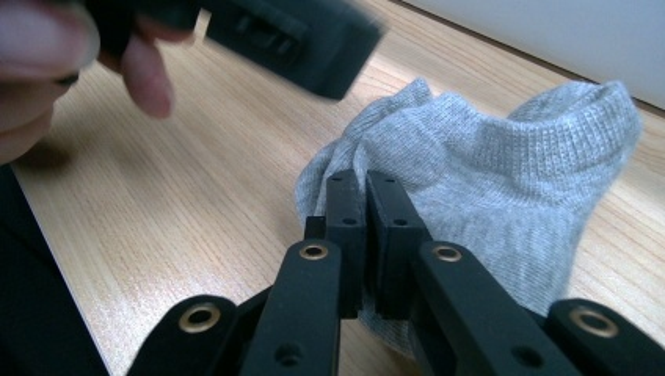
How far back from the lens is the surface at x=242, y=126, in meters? approximately 0.153 meters
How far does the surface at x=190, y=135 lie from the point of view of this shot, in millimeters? approximately 151 millimeters
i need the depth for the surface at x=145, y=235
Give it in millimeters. approximately 125 millimeters
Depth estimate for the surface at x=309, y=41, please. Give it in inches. approximately 3.3 inches
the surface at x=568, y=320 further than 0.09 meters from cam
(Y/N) N
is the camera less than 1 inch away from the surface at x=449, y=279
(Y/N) N
